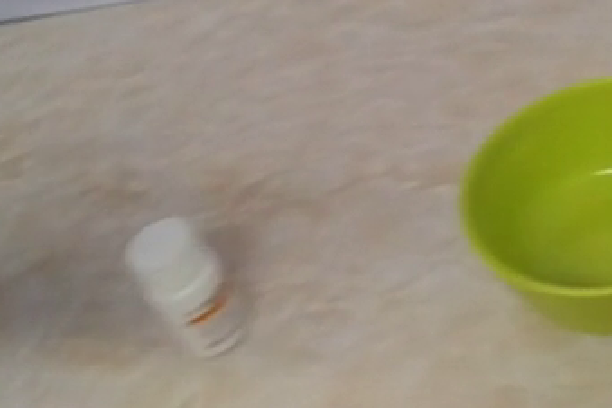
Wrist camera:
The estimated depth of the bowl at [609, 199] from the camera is 378 mm.
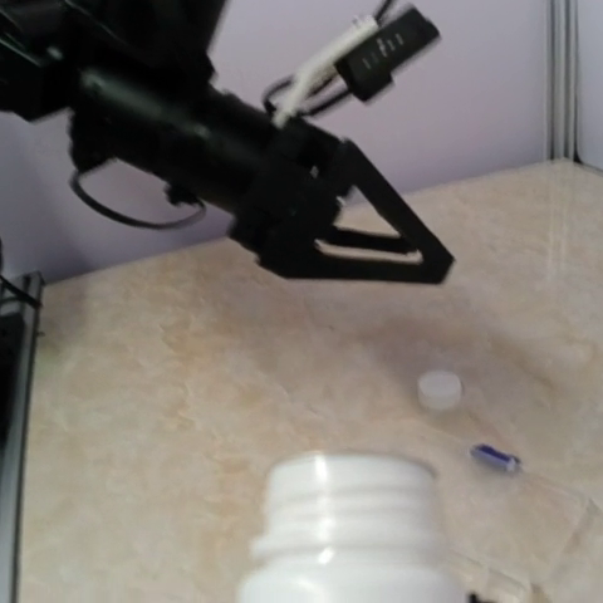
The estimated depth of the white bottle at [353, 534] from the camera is 79 mm.
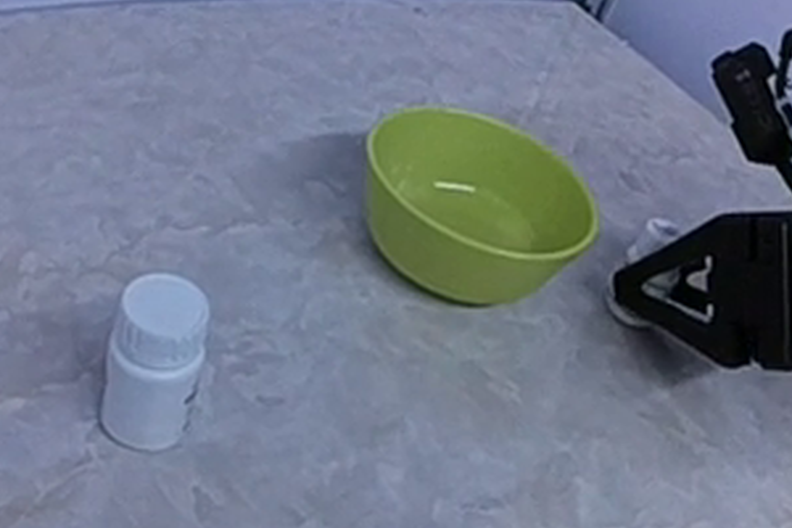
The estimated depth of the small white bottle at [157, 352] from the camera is 284 mm.
